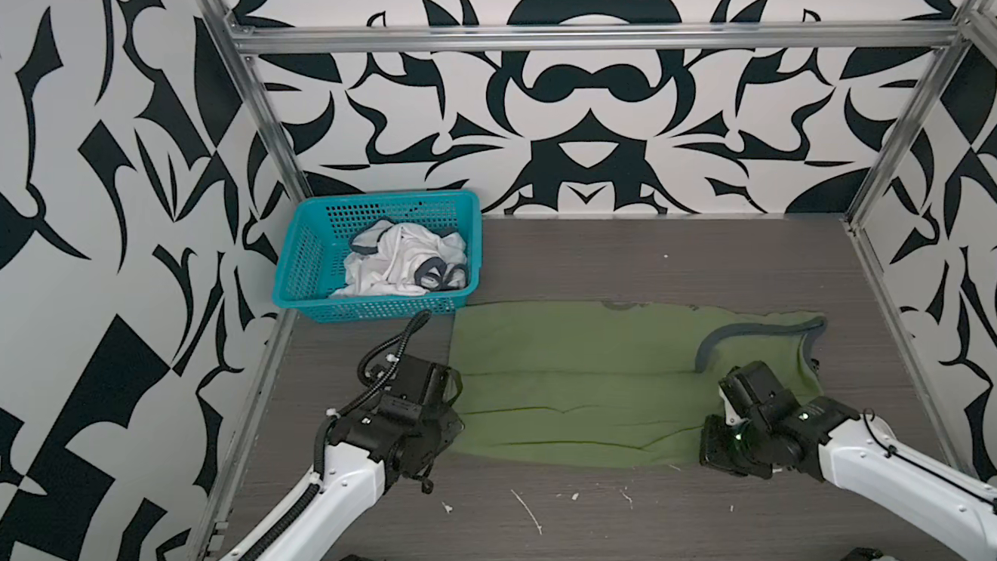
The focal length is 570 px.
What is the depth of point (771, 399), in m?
0.68
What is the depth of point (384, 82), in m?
1.03
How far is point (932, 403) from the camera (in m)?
1.01
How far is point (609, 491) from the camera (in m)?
0.87
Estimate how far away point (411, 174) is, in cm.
118.9
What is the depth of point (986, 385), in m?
0.90
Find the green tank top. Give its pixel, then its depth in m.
(563, 383), 0.962 m
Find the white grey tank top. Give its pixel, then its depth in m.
(385, 257), 1.035 m
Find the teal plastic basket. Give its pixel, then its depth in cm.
(361, 258), 107.7 cm
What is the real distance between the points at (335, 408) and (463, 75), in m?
0.65
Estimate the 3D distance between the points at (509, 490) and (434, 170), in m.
0.66
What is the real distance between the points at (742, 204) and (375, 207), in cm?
80.7
